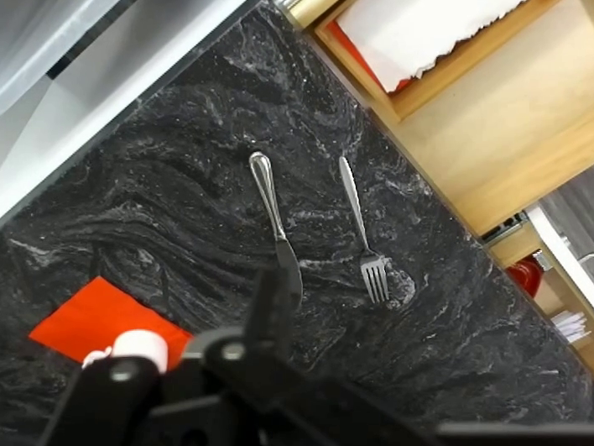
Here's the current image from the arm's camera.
whether the drawer at [508, 99] is farther from the viewer than the spot at pixel [217, 144]
yes
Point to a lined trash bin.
I don't see the lined trash bin anywhere in the frame.
Find the counter and give the pixel.
[173, 204]
How far is the fork from where the picture was taken (cm)?
68.3 cm
distance camera the spot at pixel [83, 76]
Answer in cm.
103.9 cm
